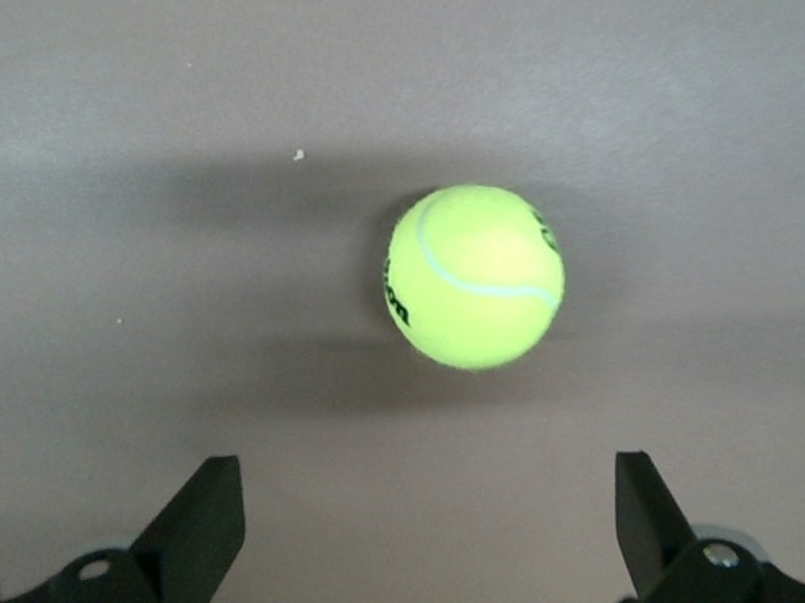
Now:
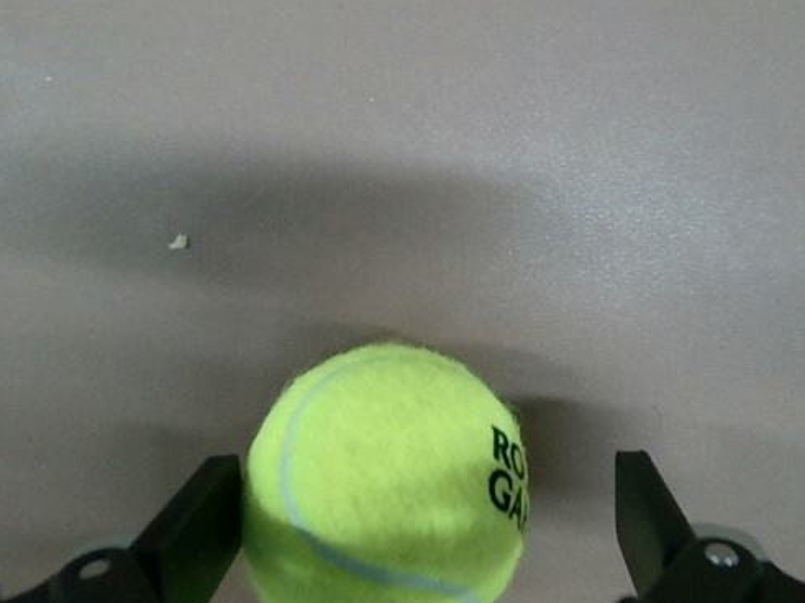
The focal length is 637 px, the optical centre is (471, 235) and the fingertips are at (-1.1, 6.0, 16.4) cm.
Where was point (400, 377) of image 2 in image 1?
[473, 198]
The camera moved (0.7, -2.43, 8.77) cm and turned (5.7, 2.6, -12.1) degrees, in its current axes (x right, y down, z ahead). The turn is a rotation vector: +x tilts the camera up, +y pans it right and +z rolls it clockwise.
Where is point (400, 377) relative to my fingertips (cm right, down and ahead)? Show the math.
Match in image 1: (473, 198)
Lens distortion: small
Corrected for the turn = (473, 198) rotated by (-5.7, -2.6, 12.1) degrees = (445, 259)
Shift in y = 259 - 377 = -118 px
Pixels from centre = 259 - 235 = 24 px
Depth = (focal length × move down - pixels from centre × move ahead) / shift = (637 × (-2.43) - 24 × 8.77) / (-118) = (-1547.91 - 210.48) / (-118) = -1758.39 / (-118) = 14.9 cm
Right of the camera = (x - centre x) × depth / focal length = (400 - 471) × 14.9 / 637 = -1.7 cm
Down from the camera = (y - centre y) × depth / focal length = (377 - 235) × 14.9 / 637 = 3.3 cm
Offset = (right, down, depth) - fingertips = (-1.7, 3.3, 14.9) - (-1.1, 6.0, 16.4) = (-0.6, -2.7, -1.5) cm
Between the fingers? no
